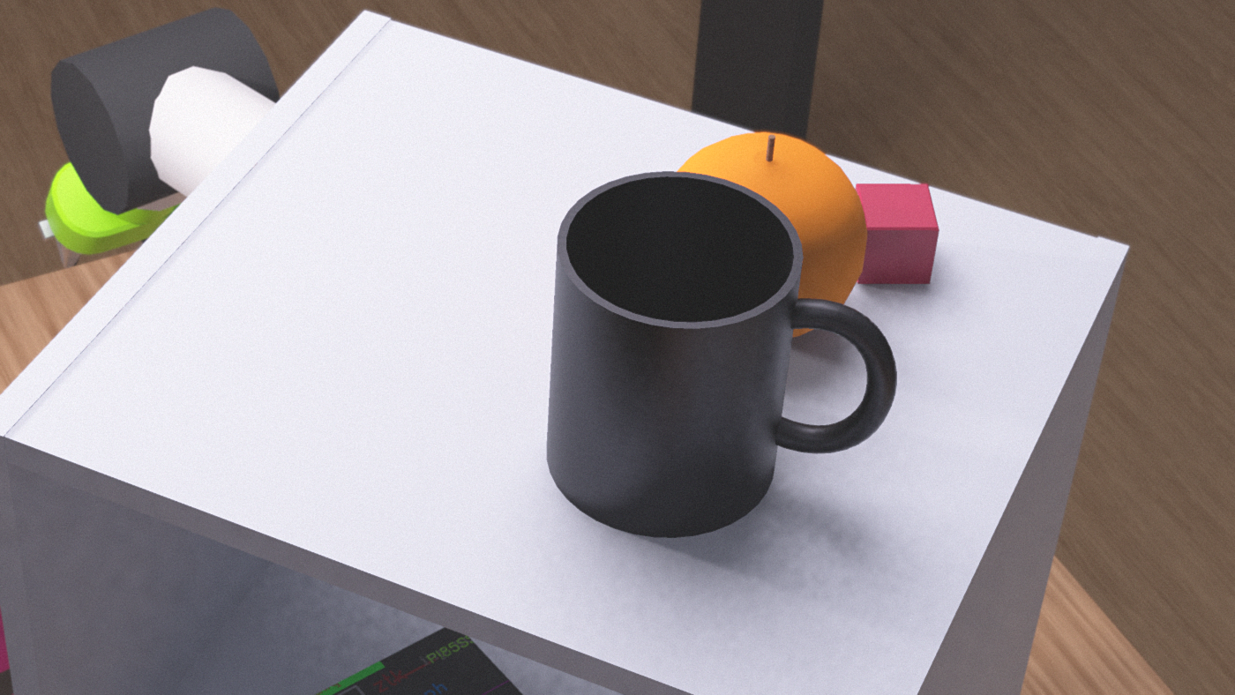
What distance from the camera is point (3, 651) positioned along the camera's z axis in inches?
64.69

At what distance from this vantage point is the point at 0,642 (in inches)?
64.42

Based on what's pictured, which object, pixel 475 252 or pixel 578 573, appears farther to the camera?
pixel 475 252

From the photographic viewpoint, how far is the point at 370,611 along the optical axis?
113.8 centimetres

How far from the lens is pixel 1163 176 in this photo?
356.9 centimetres

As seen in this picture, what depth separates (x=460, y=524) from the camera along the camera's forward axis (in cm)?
87.0

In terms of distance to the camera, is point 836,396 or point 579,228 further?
point 836,396

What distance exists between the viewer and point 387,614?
3.733 feet

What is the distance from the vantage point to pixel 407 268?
38.12 inches

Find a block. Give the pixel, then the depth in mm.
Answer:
(898, 233), 960 mm

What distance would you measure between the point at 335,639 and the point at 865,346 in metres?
0.37

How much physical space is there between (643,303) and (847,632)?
0.14 meters

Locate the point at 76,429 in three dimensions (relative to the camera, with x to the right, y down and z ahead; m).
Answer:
(-0.188, 0.029, 0.894)

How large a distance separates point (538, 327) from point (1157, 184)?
272.9cm

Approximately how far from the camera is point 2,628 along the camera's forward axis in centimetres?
163.0

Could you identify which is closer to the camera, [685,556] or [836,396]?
[685,556]

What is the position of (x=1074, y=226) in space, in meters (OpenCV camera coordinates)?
(0.617, -0.163, 3.476)
